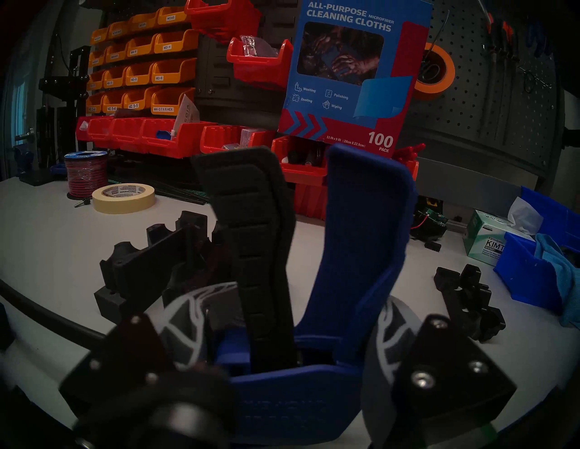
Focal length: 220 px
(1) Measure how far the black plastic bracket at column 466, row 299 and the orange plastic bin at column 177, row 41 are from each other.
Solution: 732 mm
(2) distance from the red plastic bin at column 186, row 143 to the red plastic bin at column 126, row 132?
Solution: 177 mm
